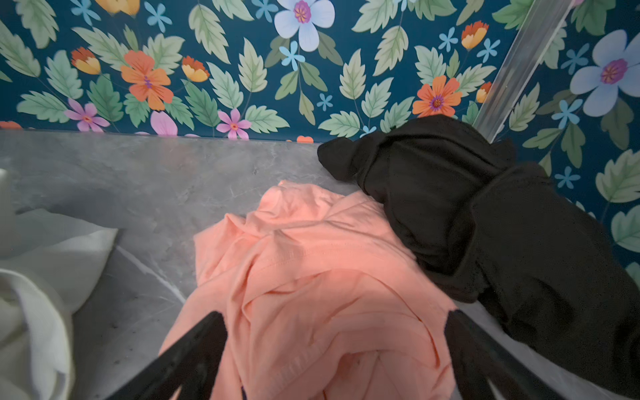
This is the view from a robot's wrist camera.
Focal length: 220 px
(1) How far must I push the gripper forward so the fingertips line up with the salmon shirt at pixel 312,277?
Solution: 81 mm
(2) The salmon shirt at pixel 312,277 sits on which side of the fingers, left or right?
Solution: left
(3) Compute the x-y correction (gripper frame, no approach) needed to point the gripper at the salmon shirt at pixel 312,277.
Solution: 17 mm left and 60 mm down
